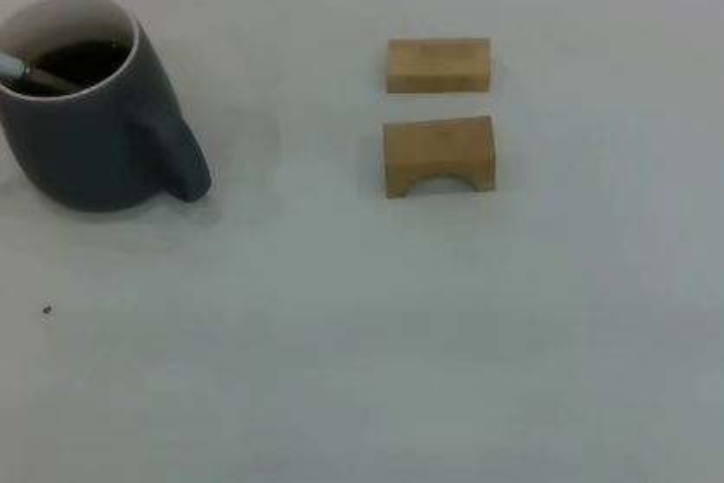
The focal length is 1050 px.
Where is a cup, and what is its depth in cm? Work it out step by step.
Position in the image: (78, 130)
Opposite edges: (11, 148), (167, 77)
Apparent size = √((167 - 11)² + (148 - 77)²) = 171 px
True size ≈ 8.8 cm
Distance = focal length · true size / apparent size = 1050 · 8.8 / 171 = 54.0 cm
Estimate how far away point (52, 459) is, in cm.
51.5
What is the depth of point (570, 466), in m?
0.502
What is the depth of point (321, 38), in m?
0.648
